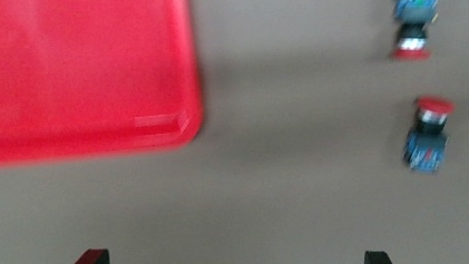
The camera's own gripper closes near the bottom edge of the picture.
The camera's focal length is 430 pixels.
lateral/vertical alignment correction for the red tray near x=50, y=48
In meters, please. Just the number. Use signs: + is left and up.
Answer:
0.219, 0.088
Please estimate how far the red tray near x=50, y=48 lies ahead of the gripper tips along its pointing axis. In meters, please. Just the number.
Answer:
0.302
